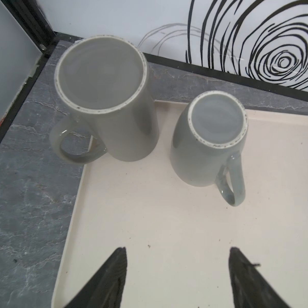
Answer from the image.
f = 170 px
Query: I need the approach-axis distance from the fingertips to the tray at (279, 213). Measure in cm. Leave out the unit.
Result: 10.8
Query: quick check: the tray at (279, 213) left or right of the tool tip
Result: right
